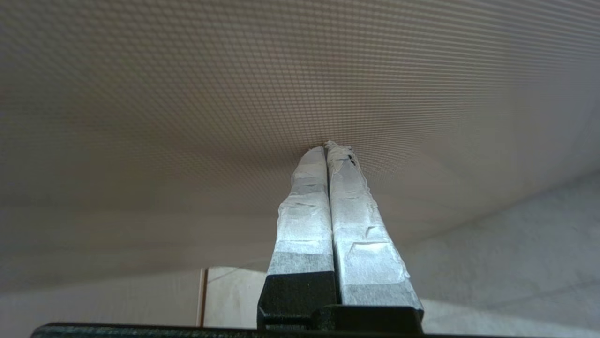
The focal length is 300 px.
- Please tell me the depth of the spot at (551,255) as seen from the camera. Give it in inches. Reply in plain English.
- The depth is 26.2 in.
- Please tell me whether the spot at (549,240) or the spot at (217,322) is farther from the camera. Reply in plain English.
- The spot at (217,322) is further.
- Is it the spot at (203,281) or the spot at (441,303) that's farther from the camera? Reply in plain English.
- The spot at (203,281) is deeper.
- For this image, determine the depth of the spot at (484,319). Give it in inches. Reply in plain English.
- Estimated at 28.3 in.
- Along the viewing direction, how far away is the spot at (498,323)? Give it in inches. Reply in plain English.
- Around 27.6 in.
- Checking: how far is the spot at (484,319) from the spot at (441,303)? Give it in inches. Reply in plain English.
- That's roughly 3.9 in.
